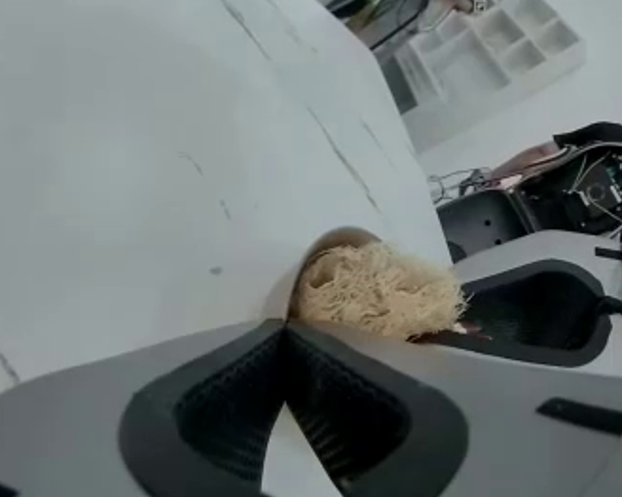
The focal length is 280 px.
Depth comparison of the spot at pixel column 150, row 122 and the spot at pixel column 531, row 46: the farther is the spot at pixel column 531, row 46.
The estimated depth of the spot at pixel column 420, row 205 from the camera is 44 cm.
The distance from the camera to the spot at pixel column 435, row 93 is 179 cm.
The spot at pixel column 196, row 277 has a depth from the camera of 14 cm.
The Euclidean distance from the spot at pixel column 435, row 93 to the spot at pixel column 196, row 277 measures 220 cm.
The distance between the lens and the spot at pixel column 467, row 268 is 14 cm.
